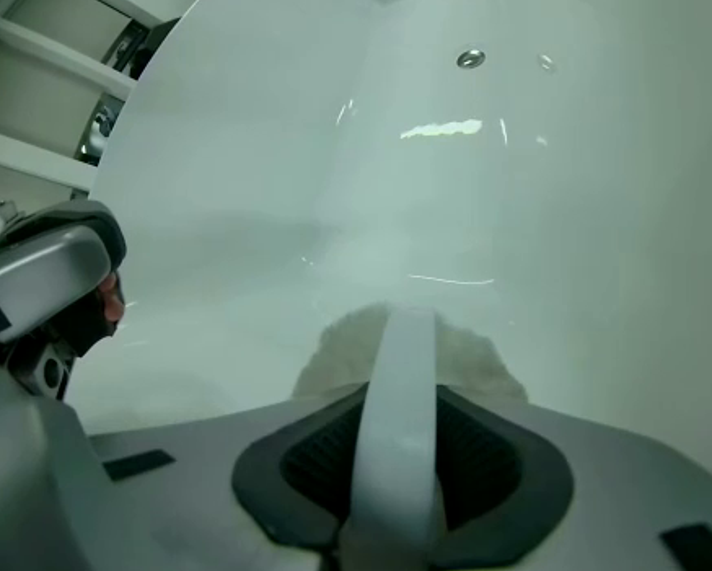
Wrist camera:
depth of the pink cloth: not visible
the point at (378,106) camera depth: 50.6 cm
